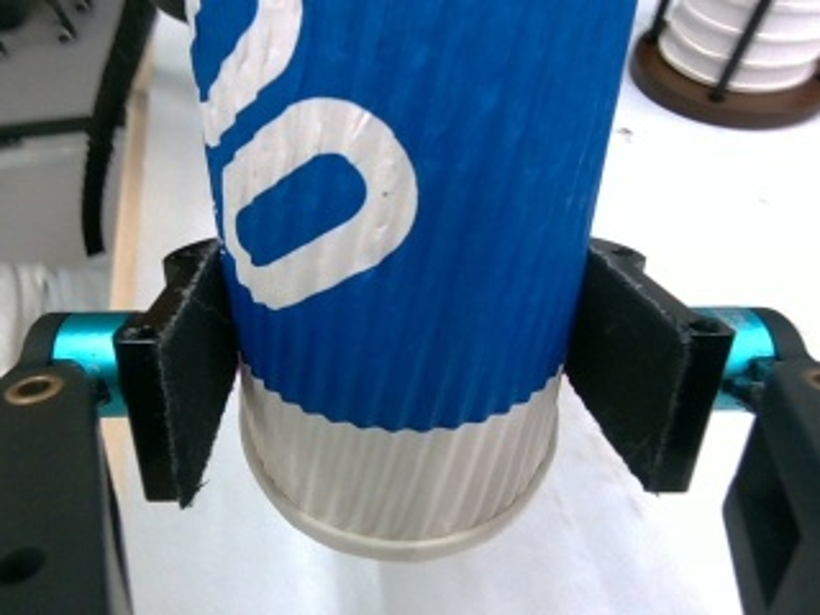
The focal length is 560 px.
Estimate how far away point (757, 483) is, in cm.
6.9
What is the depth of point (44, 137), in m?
1.439
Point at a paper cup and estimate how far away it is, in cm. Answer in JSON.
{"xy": [408, 116], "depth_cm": 6.5}
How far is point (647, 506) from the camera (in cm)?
17.7
